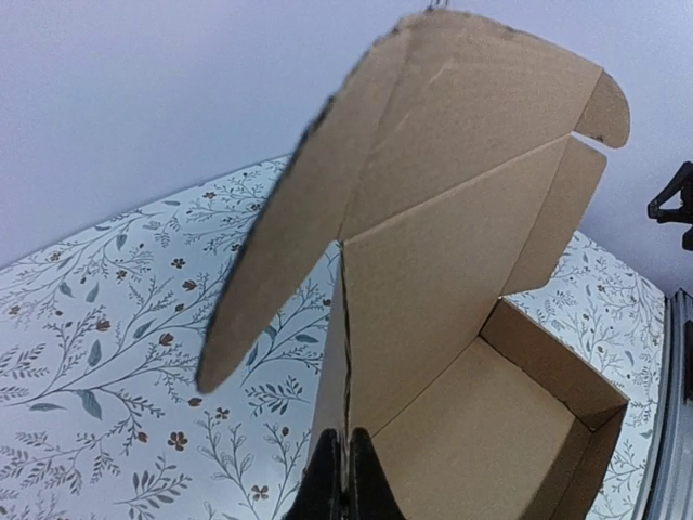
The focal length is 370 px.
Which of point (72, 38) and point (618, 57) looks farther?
point (618, 57)

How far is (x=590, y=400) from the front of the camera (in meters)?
0.30

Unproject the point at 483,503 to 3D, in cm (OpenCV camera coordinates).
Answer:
(11.8, 20.9, 24.7)

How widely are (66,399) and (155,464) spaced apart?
109mm

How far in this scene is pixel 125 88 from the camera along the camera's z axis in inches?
14.39

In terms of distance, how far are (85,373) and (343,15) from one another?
0.63 metres

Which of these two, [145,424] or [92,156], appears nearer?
[145,424]

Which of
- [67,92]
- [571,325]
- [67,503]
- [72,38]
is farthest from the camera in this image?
[571,325]

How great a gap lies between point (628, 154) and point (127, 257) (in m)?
0.84

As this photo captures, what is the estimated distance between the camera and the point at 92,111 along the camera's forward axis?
34.9 cm

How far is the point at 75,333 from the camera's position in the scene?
30.5 centimetres

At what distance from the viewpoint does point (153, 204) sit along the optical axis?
1.567 feet

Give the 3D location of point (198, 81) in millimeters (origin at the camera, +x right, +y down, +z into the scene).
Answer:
(-196, -234, 438)

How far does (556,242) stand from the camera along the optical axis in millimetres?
317

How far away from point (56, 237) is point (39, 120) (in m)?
0.16

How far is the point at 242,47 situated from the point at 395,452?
0.53 meters

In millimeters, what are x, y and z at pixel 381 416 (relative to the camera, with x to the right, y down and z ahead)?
(29, 123, 262)

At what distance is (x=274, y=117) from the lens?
0.57 meters

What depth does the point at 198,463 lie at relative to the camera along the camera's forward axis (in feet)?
0.81

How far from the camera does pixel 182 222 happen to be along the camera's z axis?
1.501ft

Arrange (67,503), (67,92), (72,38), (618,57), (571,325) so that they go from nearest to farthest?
(67,503) < (72,38) < (67,92) < (571,325) < (618,57)

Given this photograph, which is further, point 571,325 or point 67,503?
point 571,325

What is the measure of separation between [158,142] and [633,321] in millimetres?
753
